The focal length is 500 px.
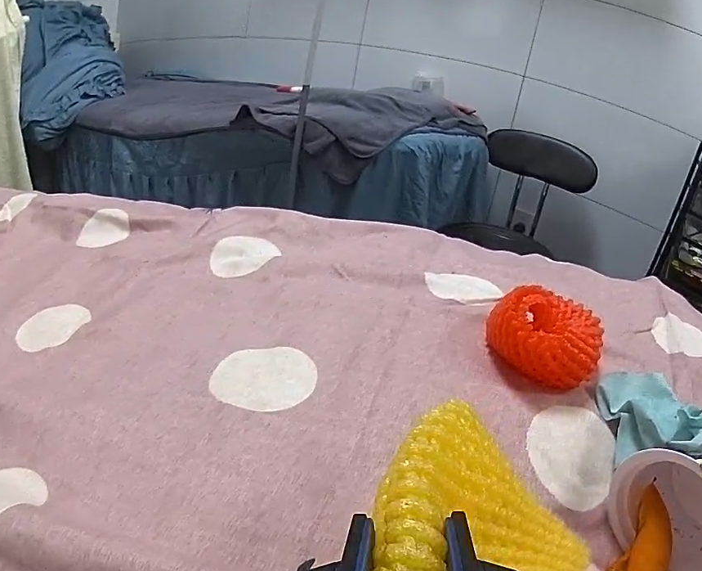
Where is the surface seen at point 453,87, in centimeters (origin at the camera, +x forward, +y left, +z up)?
(148.6, -29.7, 63.9)

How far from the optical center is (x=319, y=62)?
174.2cm

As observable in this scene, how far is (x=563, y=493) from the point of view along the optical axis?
246 mm

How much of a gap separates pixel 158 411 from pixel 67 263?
10.84 inches

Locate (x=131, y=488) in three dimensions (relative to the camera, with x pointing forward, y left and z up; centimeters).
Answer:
(22.4, 11.5, -9.6)

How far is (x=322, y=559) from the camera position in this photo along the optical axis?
0.622 feet

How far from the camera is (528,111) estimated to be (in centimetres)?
136.9

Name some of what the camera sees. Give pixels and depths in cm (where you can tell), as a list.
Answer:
- covered bed [261, 130]: 101.7 cm
- black stool [540, 164]: 128.4 cm
- pink dotted tablecloth [124, 425]: 26.6 cm
- yellow foam fruit net [449, 499]

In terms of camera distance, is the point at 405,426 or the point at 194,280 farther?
the point at 194,280

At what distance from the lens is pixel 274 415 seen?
27.8 centimetres

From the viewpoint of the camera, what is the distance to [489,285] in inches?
16.44

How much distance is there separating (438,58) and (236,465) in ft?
5.003

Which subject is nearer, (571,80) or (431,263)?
(431,263)

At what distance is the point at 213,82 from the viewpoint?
1936mm

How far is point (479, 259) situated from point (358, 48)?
1.431m

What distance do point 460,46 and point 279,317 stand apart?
136.7cm

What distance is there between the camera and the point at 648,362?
0.328 metres

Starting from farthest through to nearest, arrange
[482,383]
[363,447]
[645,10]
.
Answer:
[645,10] → [482,383] → [363,447]
